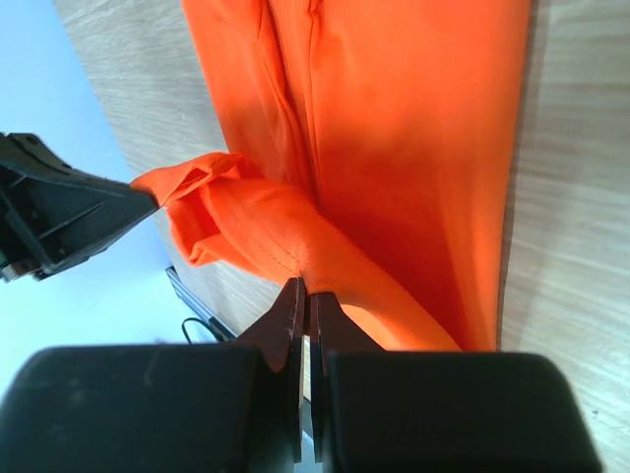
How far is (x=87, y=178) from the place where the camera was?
10.35 inches

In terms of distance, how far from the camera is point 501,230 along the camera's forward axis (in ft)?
0.548

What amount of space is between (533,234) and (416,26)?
96 mm

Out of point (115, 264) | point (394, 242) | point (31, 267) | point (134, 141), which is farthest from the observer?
point (115, 264)

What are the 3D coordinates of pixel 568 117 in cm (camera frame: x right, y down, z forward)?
(8.6, -4.0, 13.0)

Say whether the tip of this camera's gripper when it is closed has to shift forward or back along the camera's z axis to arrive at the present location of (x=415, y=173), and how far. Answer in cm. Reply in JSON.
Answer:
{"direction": "forward", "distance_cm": 2.9}

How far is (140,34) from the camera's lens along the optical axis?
1.192 feet

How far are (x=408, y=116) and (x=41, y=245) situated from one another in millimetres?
246

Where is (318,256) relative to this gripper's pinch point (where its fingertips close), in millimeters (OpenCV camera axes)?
(4, -9, 14)

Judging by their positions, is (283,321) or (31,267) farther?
(31,267)

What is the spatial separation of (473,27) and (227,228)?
0.520ft

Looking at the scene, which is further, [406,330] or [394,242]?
[394,242]

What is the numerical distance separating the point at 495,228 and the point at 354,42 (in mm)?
102

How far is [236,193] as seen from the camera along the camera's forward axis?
0.231m

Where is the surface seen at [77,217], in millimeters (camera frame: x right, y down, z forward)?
(-162, -13, 259)

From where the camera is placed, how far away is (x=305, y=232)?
185 millimetres

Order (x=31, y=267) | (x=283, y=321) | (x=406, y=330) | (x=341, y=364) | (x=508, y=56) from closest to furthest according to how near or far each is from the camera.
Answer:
(x=341, y=364) → (x=283, y=321) → (x=508, y=56) → (x=406, y=330) → (x=31, y=267)

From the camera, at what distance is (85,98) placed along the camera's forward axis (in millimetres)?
657

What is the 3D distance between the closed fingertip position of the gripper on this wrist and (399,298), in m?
0.045

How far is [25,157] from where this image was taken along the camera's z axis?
25.7 cm

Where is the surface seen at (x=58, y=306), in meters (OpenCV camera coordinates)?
(-0.501, 0.138, 0.741)

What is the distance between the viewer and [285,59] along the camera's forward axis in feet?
0.701

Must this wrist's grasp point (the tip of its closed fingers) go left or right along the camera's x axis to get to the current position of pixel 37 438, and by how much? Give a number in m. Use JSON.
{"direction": "left", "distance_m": 0.019}

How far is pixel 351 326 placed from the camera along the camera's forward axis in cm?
9.1

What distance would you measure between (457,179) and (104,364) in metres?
0.156

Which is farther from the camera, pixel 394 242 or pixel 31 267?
pixel 31 267

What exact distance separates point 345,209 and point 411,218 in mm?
47
